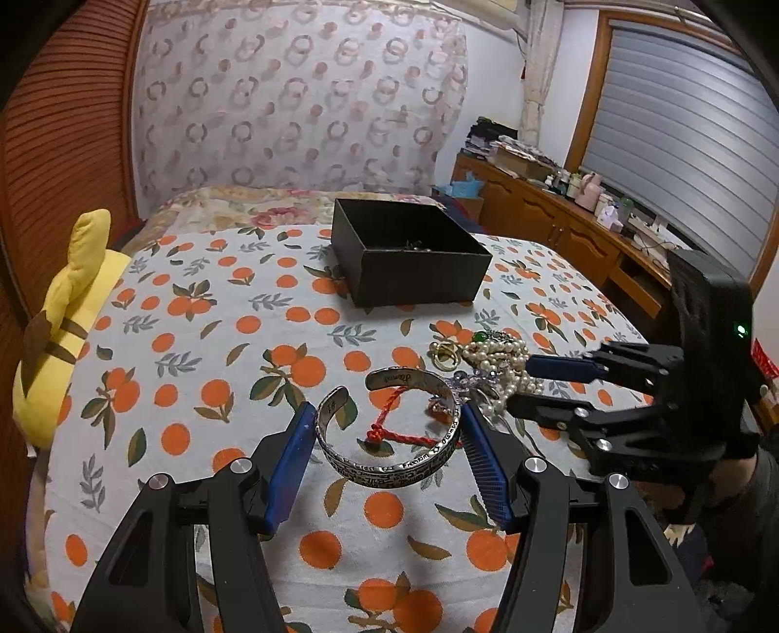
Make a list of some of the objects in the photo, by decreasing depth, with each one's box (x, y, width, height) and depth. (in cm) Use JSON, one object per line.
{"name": "cardboard box", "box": [455, 198, 29, 25], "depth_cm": 185.8}
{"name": "wooden cabinet", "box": [452, 156, 61, 26], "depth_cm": 183.2}
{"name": "wooden cabinet", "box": [479, 178, 37, 58], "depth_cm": 178.4}
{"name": "cardboard box", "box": [494, 146, 60, 36], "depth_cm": 150.9}
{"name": "wooden cabinet", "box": [513, 191, 53, 56], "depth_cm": 149.6}
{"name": "pink bottle", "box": [575, 173, 29, 39], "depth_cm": 132.7}
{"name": "wooden cabinet", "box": [553, 218, 67, 69], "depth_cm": 119.4}
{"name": "gold ring", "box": [428, 341, 34, 31], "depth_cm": 24.0}
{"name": "pearl necklace", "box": [462, 330, 81, 90], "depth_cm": 23.0}
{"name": "black box", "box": [331, 199, 161, 108], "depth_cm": 22.9}
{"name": "red string bracelet", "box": [366, 386, 72, 61], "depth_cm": 16.8}

